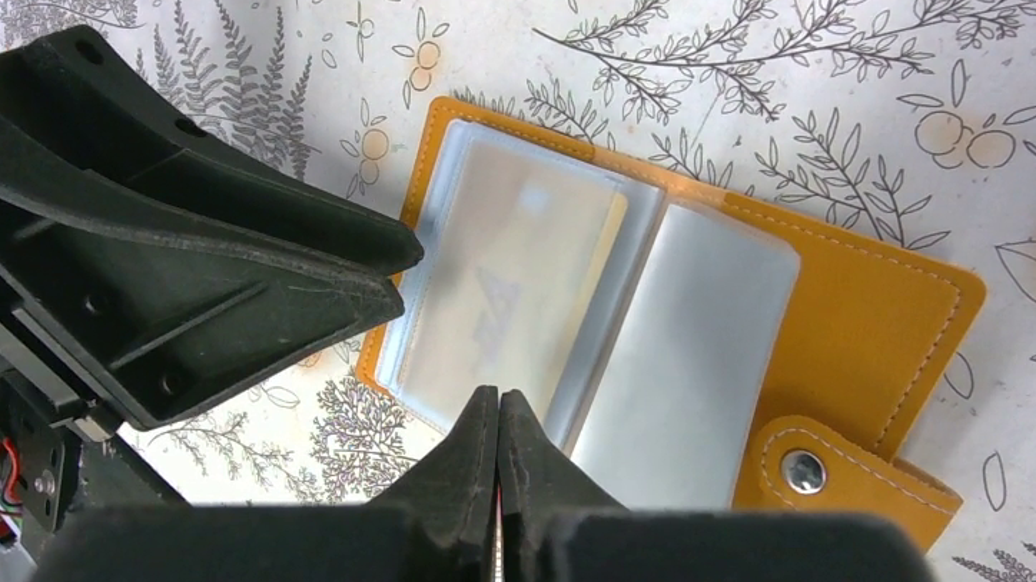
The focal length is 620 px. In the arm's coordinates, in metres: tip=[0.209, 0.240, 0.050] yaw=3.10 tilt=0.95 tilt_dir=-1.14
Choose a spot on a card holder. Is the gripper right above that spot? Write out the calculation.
Card holder: at (883, 305)
Spot straight below the gripper: (563, 384)
Error right in the image ≈ 0.077 m
Error up in the image ≈ 0.023 m
Image right, in the arm's axes = (cos(yaw), sin(yaw)) = (cos(3.10), sin(3.10)) = (-0.999, 0.042)
Image up, in the arm's axes = (-sin(yaw), cos(yaw)) = (-0.042, -0.999)
Move = error right · image right + error up · image up = 0.077 · (-0.999, 0.042) + 0.023 · (-0.042, -0.999) = (-0.078, -0.020) m
Goal = tip + move = (0.209, 0.240) + (-0.078, -0.020) = (0.131, 0.220) m
Length of the move = √((-0.078)² + (-0.020)²) = 0.081 m
Lined up (within 0.02 m)? 0.081 ≥ 0.02, so no
